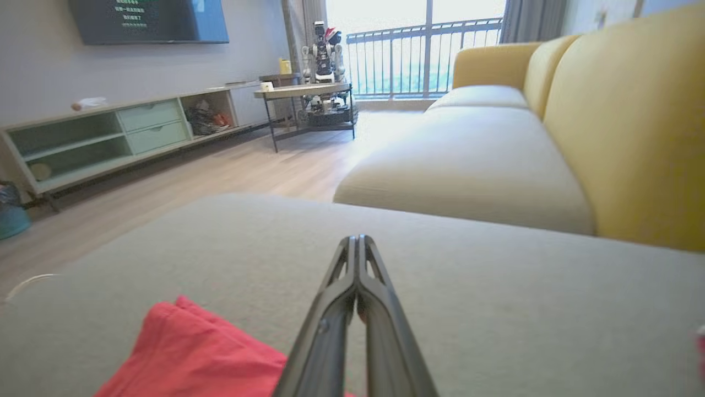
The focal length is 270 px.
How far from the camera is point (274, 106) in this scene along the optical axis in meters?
2.906

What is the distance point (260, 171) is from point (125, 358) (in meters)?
1.740

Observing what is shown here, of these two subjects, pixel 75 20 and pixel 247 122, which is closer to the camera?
pixel 75 20

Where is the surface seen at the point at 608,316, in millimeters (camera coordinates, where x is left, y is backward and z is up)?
(-226, -232, -84)

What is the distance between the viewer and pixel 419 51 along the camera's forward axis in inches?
135.78

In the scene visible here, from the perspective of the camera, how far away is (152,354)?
20.4 cm

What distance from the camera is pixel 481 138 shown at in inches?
33.97

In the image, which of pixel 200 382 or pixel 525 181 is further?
pixel 525 181

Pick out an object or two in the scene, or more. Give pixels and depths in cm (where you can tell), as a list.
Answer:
- low cabinet (110, 132): 174.1 cm
- yellow sofa (633, 127): 44.7 cm
- table (308, 94)

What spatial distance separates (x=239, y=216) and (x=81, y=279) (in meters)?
0.227

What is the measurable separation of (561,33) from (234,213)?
3.501 meters

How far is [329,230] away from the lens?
40.2 cm

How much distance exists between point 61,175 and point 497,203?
2.237m

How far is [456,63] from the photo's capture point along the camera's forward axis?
8.107 ft

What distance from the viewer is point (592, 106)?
64.7 centimetres

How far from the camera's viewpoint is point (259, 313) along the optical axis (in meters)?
0.270

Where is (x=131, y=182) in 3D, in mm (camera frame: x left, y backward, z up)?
(1571, -1889, 272)

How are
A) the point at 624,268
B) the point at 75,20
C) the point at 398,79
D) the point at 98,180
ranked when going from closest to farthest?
the point at 624,268 → the point at 75,20 → the point at 98,180 → the point at 398,79
